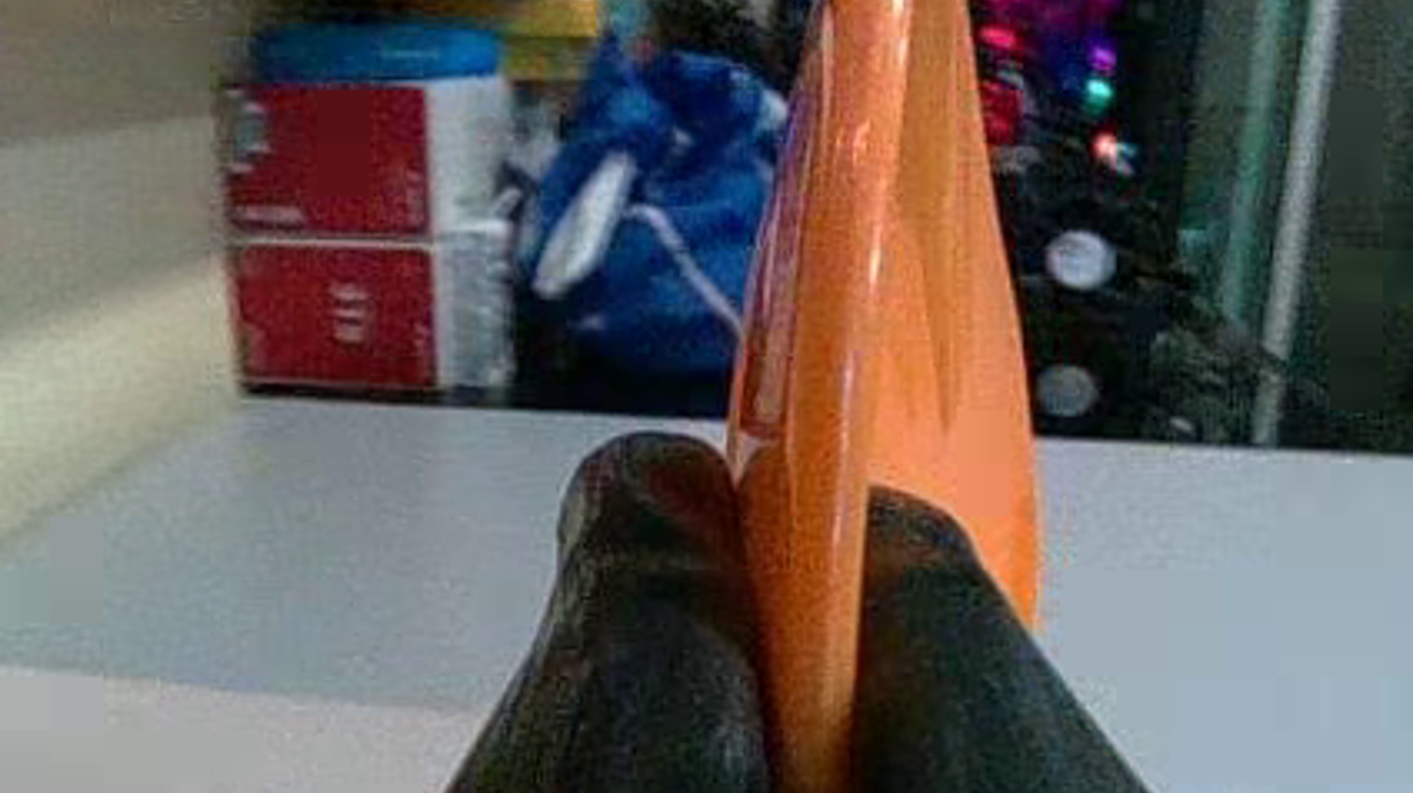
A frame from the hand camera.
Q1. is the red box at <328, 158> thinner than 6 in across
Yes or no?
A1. Yes.

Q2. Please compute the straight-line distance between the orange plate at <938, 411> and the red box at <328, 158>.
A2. The direct distance between the orange plate at <938, 411> and the red box at <328, 158> works out to 30.5 in.

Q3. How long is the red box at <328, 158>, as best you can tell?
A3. Measured along its longest side, the red box at <328, 158> is about 7.6 in.

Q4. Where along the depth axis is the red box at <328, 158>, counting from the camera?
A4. The depth at the red box at <328, 158> is 35.0 in.

